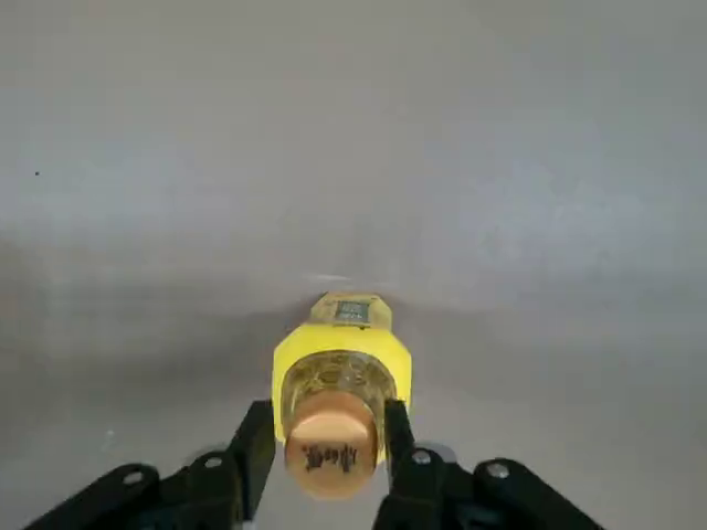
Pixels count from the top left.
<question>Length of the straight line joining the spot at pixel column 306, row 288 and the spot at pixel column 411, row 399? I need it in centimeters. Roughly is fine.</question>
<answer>About 12 cm, straight-line.</answer>
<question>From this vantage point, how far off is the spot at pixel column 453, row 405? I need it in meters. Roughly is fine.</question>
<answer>0.35 m or so.</answer>
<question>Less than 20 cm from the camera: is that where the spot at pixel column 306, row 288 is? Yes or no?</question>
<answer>No</answer>
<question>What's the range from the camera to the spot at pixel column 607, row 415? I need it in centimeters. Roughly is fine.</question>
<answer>Roughly 34 cm.</answer>
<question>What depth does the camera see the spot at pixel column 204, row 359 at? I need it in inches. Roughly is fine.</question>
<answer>14 in.</answer>
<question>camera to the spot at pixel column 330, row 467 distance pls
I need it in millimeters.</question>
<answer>Close to 131 mm.</answer>
